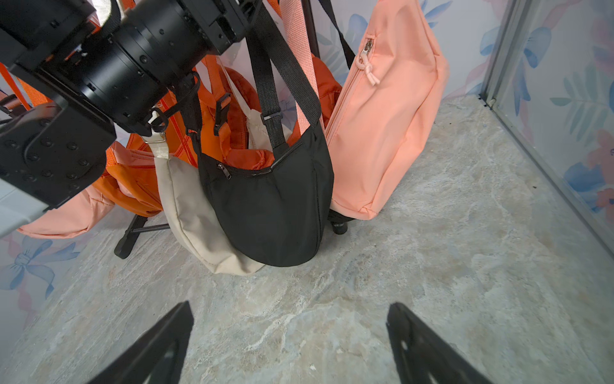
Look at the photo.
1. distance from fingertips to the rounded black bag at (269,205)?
24.5 centimeters
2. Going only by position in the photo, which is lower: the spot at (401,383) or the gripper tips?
the spot at (401,383)
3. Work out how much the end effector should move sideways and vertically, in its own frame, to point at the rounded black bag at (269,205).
left: 4.0 centimeters; down: 7.9 centimeters
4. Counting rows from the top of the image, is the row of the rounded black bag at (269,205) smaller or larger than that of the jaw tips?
smaller
